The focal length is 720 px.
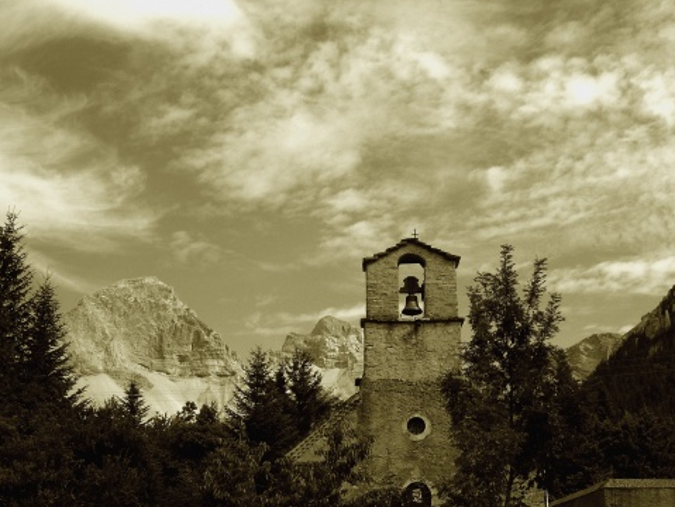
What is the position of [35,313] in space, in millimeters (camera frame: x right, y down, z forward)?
(-16500, 3304, 39942)

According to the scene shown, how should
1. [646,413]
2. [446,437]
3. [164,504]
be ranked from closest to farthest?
[446,437]
[164,504]
[646,413]

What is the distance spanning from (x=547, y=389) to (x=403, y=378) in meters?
5.26

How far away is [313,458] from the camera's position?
20.0 meters

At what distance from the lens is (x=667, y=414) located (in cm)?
5905

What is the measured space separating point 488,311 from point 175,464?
70.2ft

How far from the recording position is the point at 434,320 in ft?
66.6

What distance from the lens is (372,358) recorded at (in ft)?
66.4

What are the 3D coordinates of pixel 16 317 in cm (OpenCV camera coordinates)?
(-1677, 337, 3813)

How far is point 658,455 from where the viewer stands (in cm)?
3614

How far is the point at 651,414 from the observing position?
38699 mm

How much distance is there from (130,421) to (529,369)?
16.3 meters

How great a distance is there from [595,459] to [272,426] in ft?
54.5

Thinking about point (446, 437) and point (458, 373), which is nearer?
point (458, 373)

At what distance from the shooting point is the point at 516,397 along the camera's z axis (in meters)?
15.7

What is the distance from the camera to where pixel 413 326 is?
66.8ft

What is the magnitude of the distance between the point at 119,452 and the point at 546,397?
1610cm

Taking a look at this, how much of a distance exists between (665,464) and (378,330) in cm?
2365

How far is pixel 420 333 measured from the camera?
2029 centimetres

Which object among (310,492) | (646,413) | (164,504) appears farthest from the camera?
(646,413)

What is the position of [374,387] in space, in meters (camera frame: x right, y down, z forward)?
(1.03, 3.78, 20.07)

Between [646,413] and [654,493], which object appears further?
[646,413]

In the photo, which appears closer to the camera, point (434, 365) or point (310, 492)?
point (310, 492)
